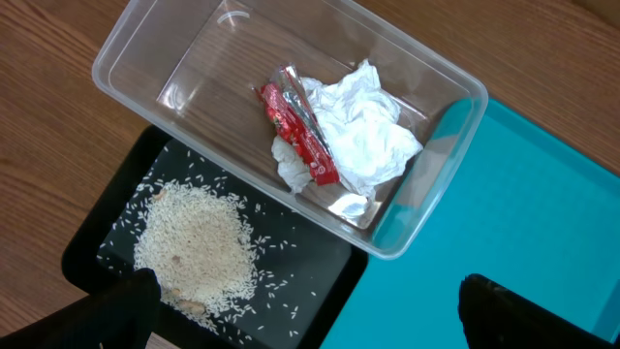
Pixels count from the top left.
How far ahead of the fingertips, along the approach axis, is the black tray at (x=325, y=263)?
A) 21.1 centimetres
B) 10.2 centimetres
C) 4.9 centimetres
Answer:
A
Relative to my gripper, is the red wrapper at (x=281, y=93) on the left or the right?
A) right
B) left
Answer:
B
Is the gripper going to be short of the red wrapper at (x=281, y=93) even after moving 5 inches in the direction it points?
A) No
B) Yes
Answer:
B
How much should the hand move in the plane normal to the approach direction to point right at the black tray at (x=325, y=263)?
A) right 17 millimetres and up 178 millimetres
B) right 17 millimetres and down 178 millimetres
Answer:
B
